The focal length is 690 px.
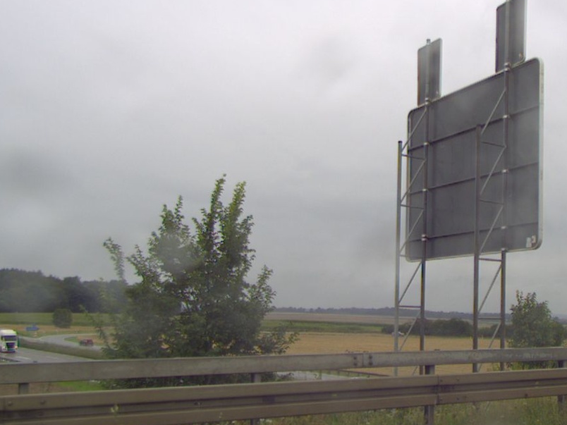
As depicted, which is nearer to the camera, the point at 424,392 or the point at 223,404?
the point at 223,404

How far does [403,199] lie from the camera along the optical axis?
10759 mm

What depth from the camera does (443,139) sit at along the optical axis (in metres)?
10.7

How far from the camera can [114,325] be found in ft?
47.2

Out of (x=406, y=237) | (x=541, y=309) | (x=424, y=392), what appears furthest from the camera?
(x=541, y=309)

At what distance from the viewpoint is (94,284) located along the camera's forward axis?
52.6 ft

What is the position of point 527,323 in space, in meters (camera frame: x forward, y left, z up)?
(17.29, -6.30, -2.72)

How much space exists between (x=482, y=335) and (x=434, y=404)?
184 cm

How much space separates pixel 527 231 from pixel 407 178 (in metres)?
2.81

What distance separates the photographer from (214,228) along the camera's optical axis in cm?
1574

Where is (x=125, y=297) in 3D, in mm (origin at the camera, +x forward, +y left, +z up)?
(14281, 3150, -1659)

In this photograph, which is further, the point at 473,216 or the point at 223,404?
the point at 473,216

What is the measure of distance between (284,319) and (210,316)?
173 cm

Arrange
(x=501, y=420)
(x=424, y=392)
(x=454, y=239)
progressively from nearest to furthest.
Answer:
(x=424, y=392) → (x=501, y=420) → (x=454, y=239)

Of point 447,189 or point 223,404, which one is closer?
point 223,404

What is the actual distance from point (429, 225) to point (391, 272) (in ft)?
3.04

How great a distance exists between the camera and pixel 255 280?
16.8m

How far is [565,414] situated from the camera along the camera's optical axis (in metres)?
7.75

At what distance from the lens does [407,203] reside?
11290 mm

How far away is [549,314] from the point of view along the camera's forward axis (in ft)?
53.6

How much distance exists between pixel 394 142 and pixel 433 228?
4.56ft

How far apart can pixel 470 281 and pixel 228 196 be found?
24.6 feet

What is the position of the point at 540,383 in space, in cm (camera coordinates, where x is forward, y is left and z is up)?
(754, -294, -186)
